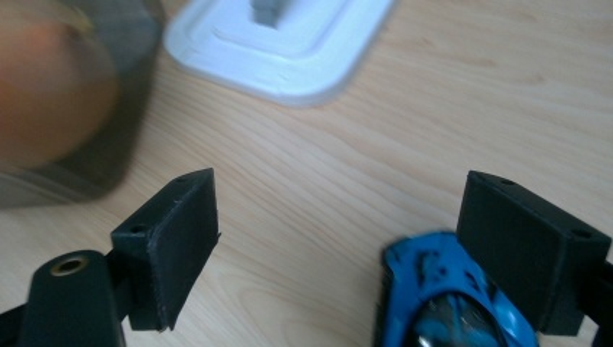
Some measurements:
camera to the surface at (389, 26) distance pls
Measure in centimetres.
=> Maybe 25.6cm.
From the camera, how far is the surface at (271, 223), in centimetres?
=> 19.1cm.
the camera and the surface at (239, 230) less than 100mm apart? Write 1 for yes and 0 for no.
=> 0
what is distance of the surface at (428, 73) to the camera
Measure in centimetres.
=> Approximately 23.0cm.
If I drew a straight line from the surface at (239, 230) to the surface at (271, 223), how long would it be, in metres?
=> Looks like 0.020m.
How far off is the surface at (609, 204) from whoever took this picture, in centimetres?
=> About 17.4cm.
